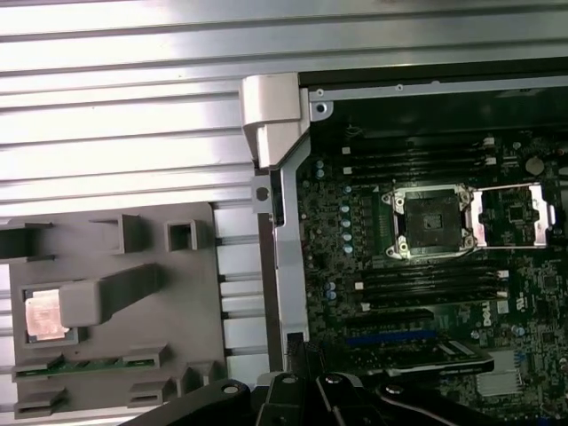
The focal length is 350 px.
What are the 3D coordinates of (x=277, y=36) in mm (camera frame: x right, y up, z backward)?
(-6, 200, -386)

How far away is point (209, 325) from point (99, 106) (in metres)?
0.266

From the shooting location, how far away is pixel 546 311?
1.202 feet

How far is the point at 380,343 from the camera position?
34.6 cm

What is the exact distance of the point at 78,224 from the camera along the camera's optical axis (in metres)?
0.371

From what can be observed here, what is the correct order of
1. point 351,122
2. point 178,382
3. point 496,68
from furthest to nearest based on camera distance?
point 178,382 > point 351,122 > point 496,68

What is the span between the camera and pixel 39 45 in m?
0.381

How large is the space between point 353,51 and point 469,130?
150 millimetres

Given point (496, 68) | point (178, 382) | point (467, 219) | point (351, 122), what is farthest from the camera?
point (467, 219)

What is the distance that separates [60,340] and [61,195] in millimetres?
151

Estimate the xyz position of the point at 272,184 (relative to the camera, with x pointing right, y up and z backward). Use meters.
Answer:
(-0.006, 0.022, -0.228)

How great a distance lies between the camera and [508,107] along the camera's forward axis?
29.4 cm

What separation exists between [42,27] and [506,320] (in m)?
0.591

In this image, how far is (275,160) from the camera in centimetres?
21.7

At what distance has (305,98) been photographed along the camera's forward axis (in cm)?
21.6

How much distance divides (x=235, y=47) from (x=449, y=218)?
0.295 metres

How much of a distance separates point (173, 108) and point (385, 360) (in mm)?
330

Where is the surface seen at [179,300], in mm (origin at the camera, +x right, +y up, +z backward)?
(-109, -87, -371)

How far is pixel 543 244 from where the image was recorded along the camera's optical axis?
0.321 m

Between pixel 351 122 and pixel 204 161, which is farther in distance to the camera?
pixel 204 161

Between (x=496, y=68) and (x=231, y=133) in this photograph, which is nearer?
(x=496, y=68)

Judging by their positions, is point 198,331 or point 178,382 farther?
point 198,331

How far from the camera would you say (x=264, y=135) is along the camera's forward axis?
218 millimetres
